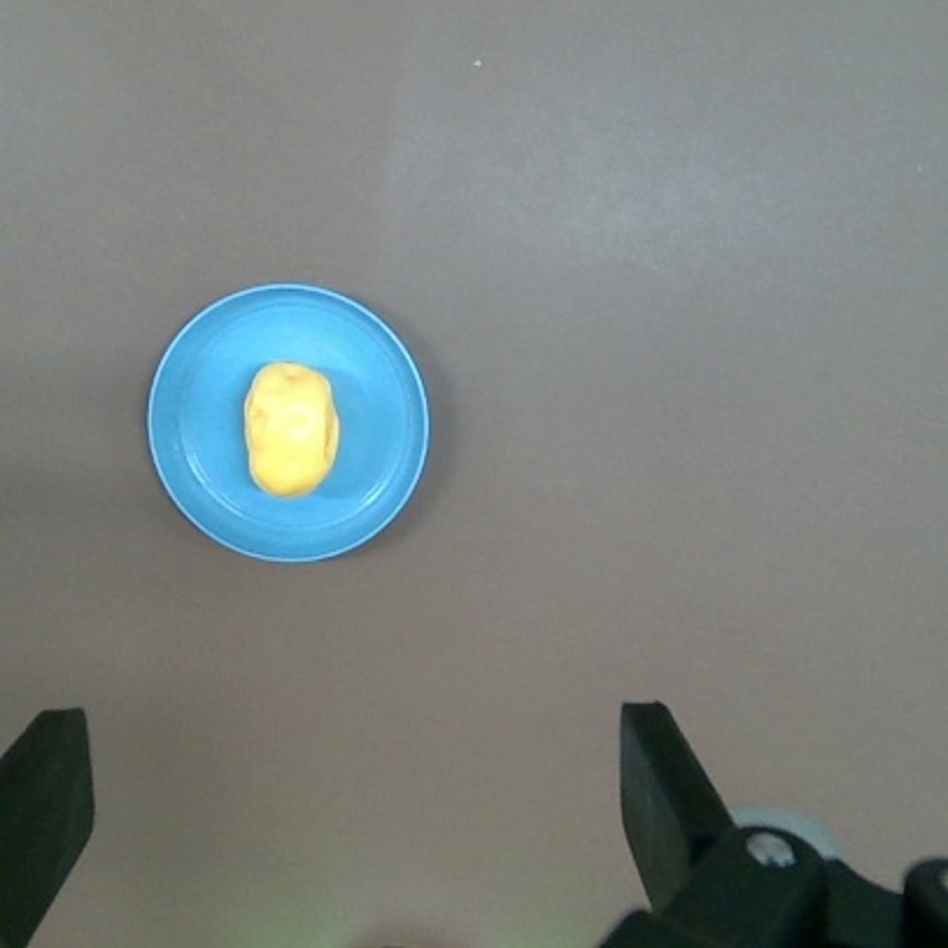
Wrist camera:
Find: distance between gripper tips and the yellow potato. A rough figure will do.
45 centimetres
